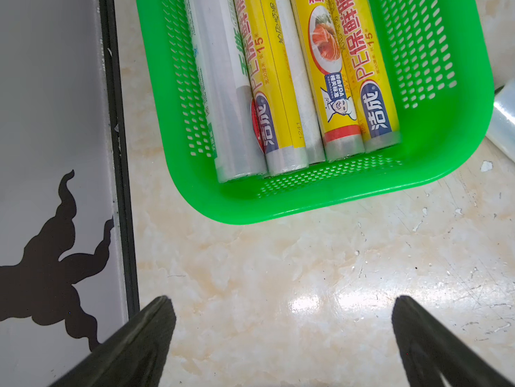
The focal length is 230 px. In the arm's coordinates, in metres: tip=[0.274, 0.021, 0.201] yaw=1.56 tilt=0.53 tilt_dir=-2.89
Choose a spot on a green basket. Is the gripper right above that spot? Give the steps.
Green basket: pixel (425, 12)
Going straight down, the gripper lands at: (303, 229)
Gap right in the image ≈ 0.111 m
Gap up in the image ≈ 0.190 m
Image right, in the arm's axes = (cos(yaw), sin(yaw)) = (cos(1.56), sin(1.56)) = (0.011, 1.000)
Image up, in the arm's axes = (-sin(yaw), cos(yaw)) = (-1.000, 0.011)
Move = gap right × image right + gap up × image up = 0.111 × (0.011, 1.000) + 0.190 × (-1.000, 0.011) = (-0.189, 0.113) m
Goal = tip + move = (0.274, 0.021) + (-0.189, 0.113) = (0.085, 0.134) m
Distance to move = √((-0.189)² + 0.113²) = 0.220 m
Lined up (within 0.02 m)? 0.220 ≥ 0.02, so no
